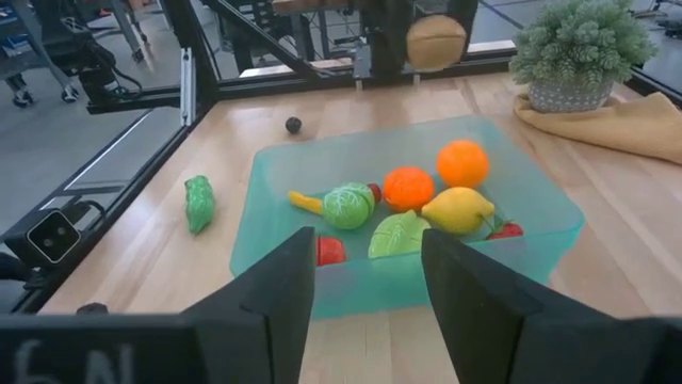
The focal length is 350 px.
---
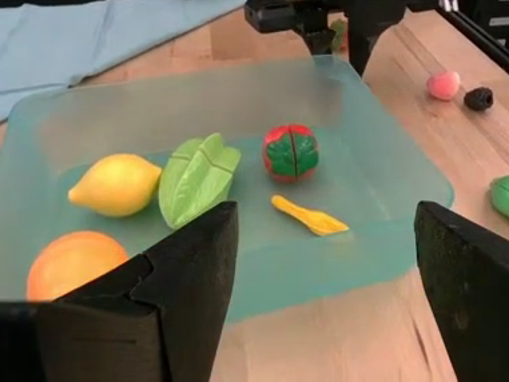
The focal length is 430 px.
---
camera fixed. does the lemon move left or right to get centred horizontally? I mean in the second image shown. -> right
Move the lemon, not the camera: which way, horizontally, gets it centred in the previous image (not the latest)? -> left
